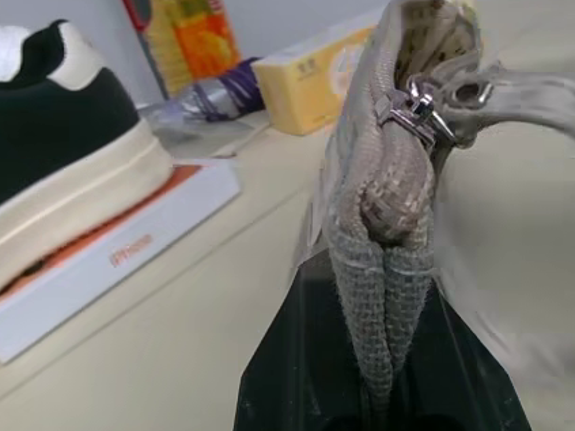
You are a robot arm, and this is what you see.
Operator: nearer the camera? the spot at pixel 181,34 or the spot at pixel 343,344
Robot: spot at pixel 343,344
Operator: How much depth separates the spot at pixel 464,102 from the spot at pixel 108,80, in millimeters? Number only.
Robot: 252
Operator: Is the camera more than 30 mm away from the spot at pixel 488,360? (yes/no)
Robot: yes
